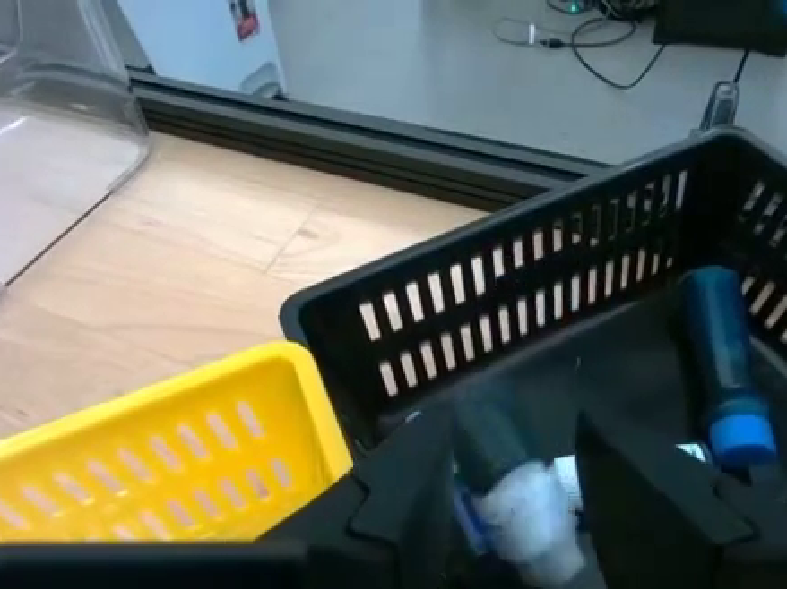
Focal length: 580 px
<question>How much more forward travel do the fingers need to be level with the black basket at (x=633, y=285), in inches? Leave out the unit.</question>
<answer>4</answer>
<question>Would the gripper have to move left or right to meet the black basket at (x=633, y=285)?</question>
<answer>right</answer>
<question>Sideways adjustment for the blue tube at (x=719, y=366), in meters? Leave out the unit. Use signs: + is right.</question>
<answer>+0.07</answer>
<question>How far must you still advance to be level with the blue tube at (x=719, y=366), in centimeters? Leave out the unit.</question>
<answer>6</answer>
